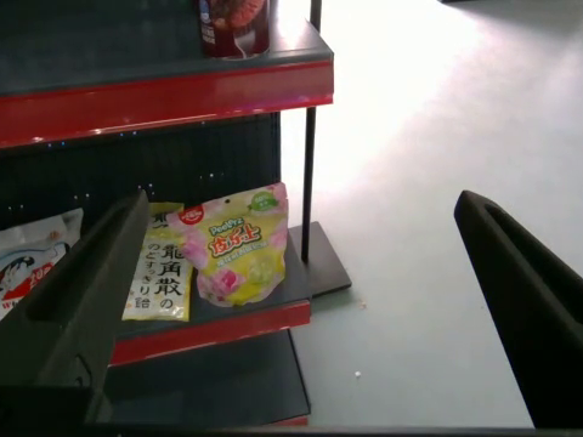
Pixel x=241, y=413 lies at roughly 93.7 cm from the camera.
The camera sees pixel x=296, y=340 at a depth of 121.2 cm.
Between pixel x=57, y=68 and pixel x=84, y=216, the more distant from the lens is pixel x=84, y=216.
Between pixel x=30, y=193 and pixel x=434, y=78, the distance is 209.2 cm.
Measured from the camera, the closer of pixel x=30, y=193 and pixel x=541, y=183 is pixel x=30, y=193.
